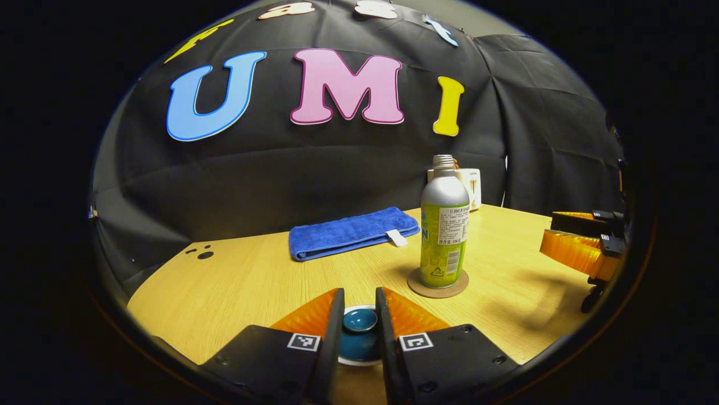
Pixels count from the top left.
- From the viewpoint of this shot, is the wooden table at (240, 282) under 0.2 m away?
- No
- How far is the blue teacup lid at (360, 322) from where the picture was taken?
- About 0.094 m
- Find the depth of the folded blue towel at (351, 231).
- About 0.446 m
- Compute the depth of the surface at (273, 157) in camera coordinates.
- About 0.445 m
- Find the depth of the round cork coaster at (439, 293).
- About 0.191 m
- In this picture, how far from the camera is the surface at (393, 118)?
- About 0.529 m
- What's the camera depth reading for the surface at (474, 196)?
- About 0.538 m
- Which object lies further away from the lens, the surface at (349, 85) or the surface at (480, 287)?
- The surface at (349, 85)
